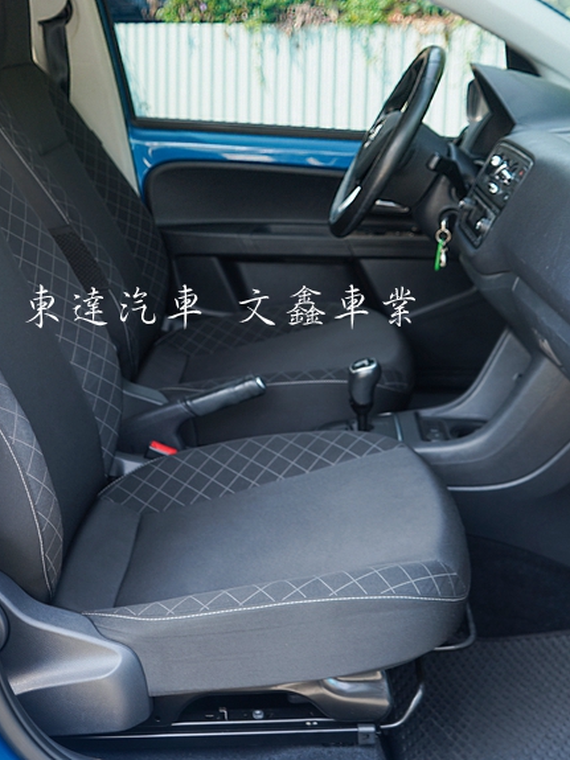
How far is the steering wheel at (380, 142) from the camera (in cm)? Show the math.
Endpoints: (439, 47), (335, 235)
Physical size ≈ 38.1 cm
Size in the image = √((439 − 335)² + (235 − 47)²) = 215 px
Focal length ≈ 1050 px
Distance from the camera = focal length × physical size ÷ size in the image = 1050 × 38.1 ÷ 215 = 186.1 cm
